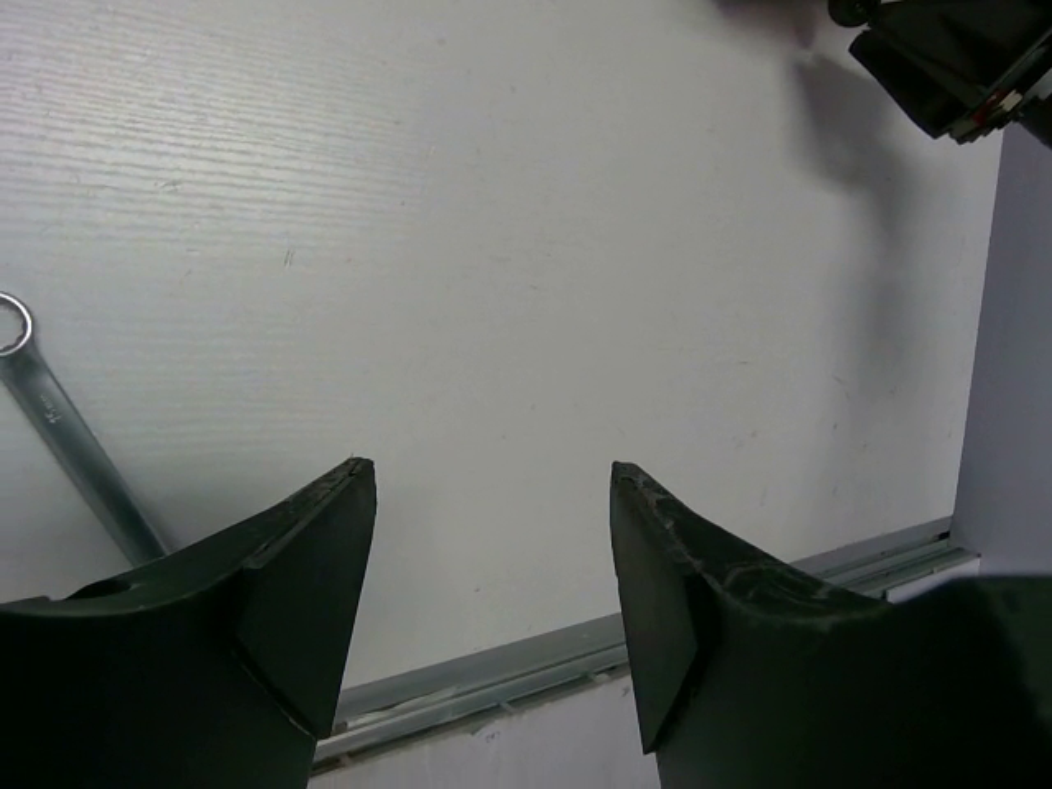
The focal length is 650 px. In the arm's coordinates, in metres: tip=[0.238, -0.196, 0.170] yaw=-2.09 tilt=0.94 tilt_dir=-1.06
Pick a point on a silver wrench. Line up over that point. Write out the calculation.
Silver wrench: pixel (27, 377)
Going straight down, the gripper lands at: (291, 404)
Gap right in the image ≈ -0.091 m
Gap up in the image ≈ 0.016 m
Image right, in the arm's axes = (cos(yaw), sin(yaw)) = (cos(-2.09), sin(-2.09)) = (-0.496, -0.868)
Image up, in the arm's axes = (-sin(yaw), cos(yaw)) = (0.868, -0.496)
Move = gap right · image right + gap up · image up = -0.091 · (-0.496, -0.868) + 0.016 · (0.868, -0.496) = (0.059, 0.071) m
New position = tip + move = (0.238, -0.196) + (0.059, 0.071) = (0.297, -0.125) m
Length of the move = √(0.059² + 0.071²) = 0.092 m
Lined up to begin with (within 0.02 m)? 0.092 ≥ 0.02, so no
